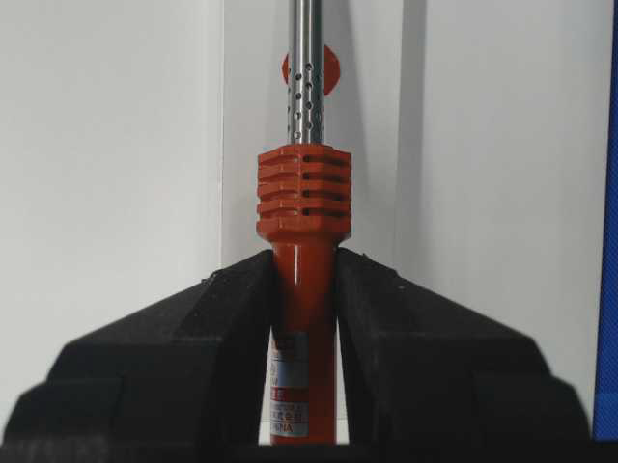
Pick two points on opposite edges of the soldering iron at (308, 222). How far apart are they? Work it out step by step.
Actual size ≈ 2.3 cm
Edges: (257, 222), (350, 222)
Size in pixels = 350 - 257 = 93 px
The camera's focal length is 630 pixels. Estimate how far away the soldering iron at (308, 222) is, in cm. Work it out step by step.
Distance from the camera = focal length × actual size / size in pixels = 630 × 2.3 / 93 = 15.6 cm
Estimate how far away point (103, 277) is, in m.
0.20
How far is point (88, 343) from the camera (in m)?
0.08
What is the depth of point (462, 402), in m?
0.07
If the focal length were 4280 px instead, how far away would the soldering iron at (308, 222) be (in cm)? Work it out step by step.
Distance from the camera = focal length × actual size / size in pixels = 4280 × 2.3 / 93 = 105.8 cm
